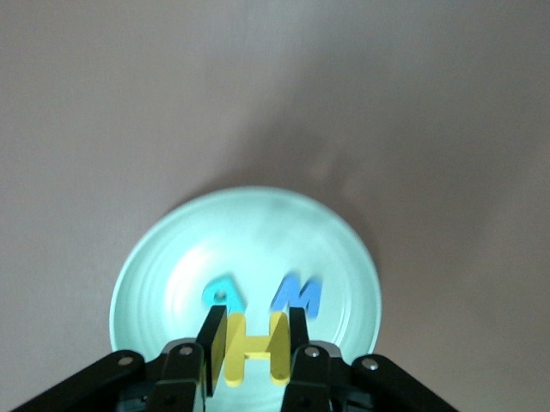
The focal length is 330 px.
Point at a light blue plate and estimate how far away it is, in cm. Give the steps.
Position in the image: (251, 238)
Opposite edges: (120, 272), (376, 275)
Span in the image = sqrt((376 - 120)**2 + (275 - 272)**2) = 256 px
True span ~ 18.6 cm
Depth = focal length * true span / span in the image = 330 * 18.6 / 256 = 24.0 cm
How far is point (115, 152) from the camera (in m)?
0.24
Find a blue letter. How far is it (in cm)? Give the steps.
Position in the image: (289, 293)
Opposite edges: (278, 291), (319, 298)
Span in the image = sqrt((319 - 278)**2 + (298 - 291)**2) = 42 px
True span ~ 3.4 cm
Depth = focal length * true span / span in the image = 330 * 3.4 / 42 = 26.7 cm
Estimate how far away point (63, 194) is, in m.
0.24
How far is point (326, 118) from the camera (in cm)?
25.4
